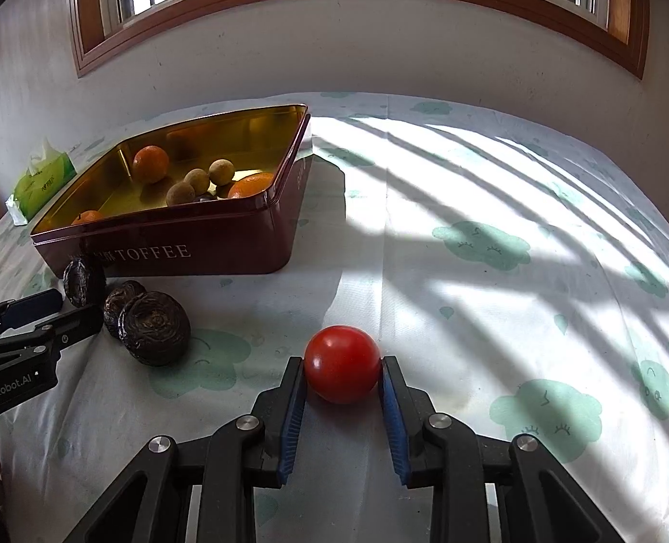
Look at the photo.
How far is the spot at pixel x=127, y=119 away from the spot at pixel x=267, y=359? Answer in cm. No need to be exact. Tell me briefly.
Approximately 93 cm.

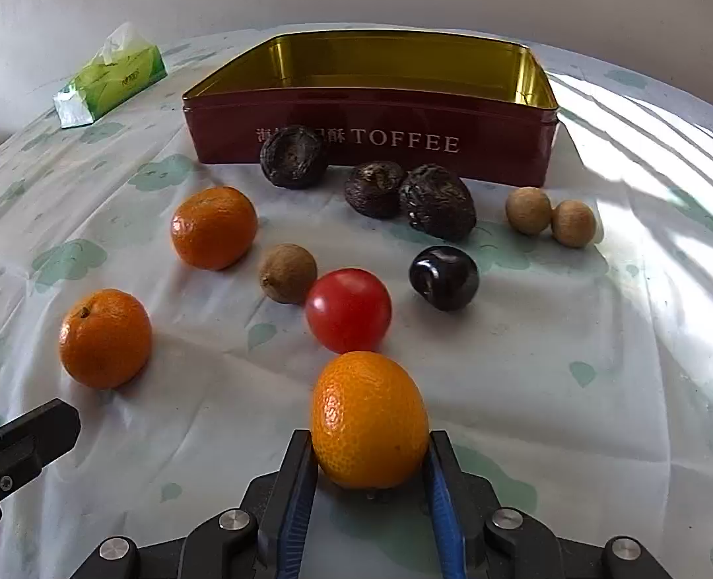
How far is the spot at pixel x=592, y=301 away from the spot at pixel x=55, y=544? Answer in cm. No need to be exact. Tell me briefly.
Approximately 24 cm.

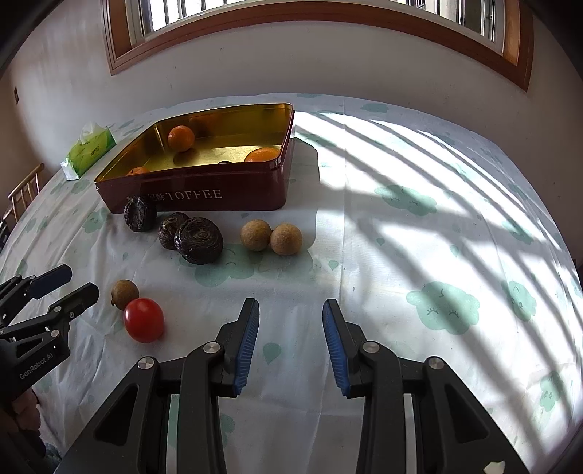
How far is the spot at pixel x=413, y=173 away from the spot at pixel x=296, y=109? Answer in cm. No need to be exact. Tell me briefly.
Approximately 28 cm.

